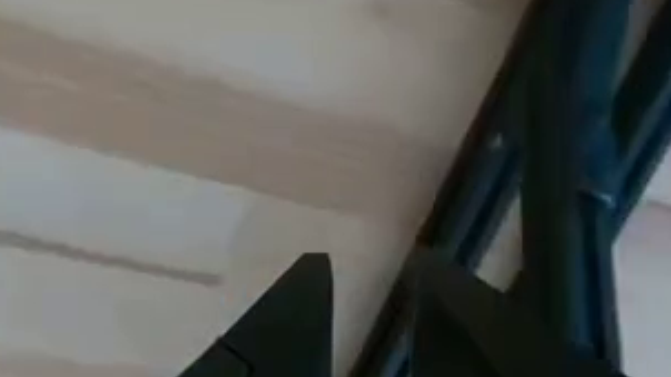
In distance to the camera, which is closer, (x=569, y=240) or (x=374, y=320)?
(x=569, y=240)

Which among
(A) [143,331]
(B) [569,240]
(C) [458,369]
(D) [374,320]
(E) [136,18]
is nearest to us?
(C) [458,369]

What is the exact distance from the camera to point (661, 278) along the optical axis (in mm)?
373

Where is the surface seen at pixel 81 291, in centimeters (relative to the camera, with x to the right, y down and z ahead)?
(-9.9, 4.0, 27.6)

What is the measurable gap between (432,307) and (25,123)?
0.192 meters

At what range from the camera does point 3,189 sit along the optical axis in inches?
9.70

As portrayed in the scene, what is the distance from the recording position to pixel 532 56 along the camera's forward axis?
277 mm

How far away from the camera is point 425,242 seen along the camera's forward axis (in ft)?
1.037

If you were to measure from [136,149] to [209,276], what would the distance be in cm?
6.5

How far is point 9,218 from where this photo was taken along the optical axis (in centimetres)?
25.2

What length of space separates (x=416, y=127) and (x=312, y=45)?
58 mm

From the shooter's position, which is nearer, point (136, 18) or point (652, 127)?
point (136, 18)

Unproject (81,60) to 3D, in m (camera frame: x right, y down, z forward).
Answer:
(-0.085, -0.042, 0.234)

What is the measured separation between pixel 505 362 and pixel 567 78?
0.724ft

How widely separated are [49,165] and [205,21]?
0.074 m

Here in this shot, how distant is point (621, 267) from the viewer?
1.174ft

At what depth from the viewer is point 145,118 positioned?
25.0cm

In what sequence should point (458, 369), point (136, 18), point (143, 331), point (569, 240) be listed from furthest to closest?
1. point (143, 331)
2. point (569, 240)
3. point (136, 18)
4. point (458, 369)

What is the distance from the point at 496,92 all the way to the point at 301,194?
0.289 feet

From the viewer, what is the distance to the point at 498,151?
29.0cm

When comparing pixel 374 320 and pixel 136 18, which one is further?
pixel 374 320

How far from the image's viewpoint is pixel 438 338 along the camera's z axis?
0.286 feet

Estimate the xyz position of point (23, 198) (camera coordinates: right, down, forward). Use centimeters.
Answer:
(-11.1, 0.3, 25.0)
